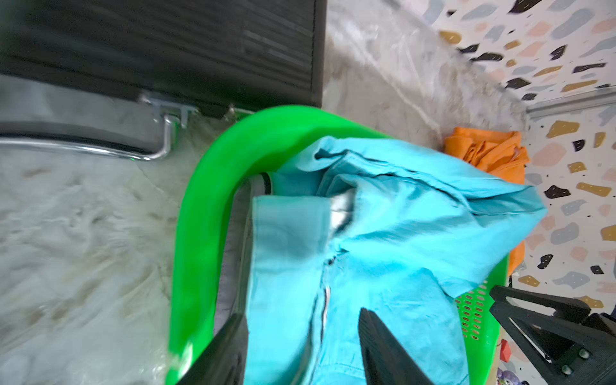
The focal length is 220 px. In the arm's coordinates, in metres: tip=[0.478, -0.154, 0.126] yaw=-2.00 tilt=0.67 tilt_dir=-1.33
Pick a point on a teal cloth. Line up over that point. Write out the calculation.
Teal cloth: at (441, 218)
Where the gripper would land: (238, 250)
Gap right in the picture ≈ 0.149 m
Gap up in the picture ≈ 0.025 m
Picture right, in the arm's axes = (cos(yaw), sin(yaw)) = (cos(-2.00), sin(-2.00)) = (-0.416, -0.909)
Picture up, in the arm's axes = (-sin(yaw), cos(yaw)) = (0.909, -0.416)
Move = gap right × picture right + gap up × picture up = 0.149 × (-0.416, -0.909) + 0.025 × (0.909, -0.416) = (-0.039, -0.146) m
Target = tip + move = (0.478, -0.154) + (-0.039, -0.146) = (0.439, -0.300) m
Distance to move = √((-0.039)² + (-0.146)²) = 0.151 m
Lined up to begin with (within 0.02 m)? 0.151 ≥ 0.02, so no
